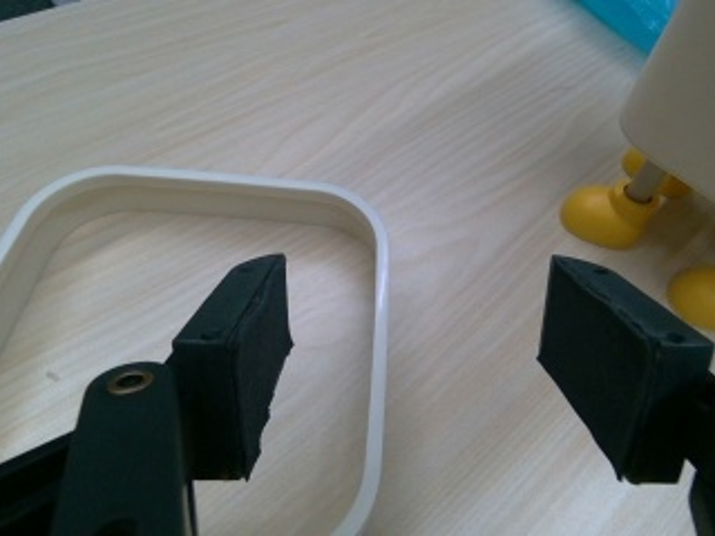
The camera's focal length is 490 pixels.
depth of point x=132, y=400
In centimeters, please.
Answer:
It's about 6.6 cm away.
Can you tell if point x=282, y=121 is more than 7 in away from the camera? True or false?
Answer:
true
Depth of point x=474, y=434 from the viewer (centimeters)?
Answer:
21.0 cm, roughly.
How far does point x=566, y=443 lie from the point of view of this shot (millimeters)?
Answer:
It's roughly 209 mm from the lens.
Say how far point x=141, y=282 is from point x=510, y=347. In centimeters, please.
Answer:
18.5 cm or so.
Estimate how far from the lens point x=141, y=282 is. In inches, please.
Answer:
Estimated at 9.7 in.
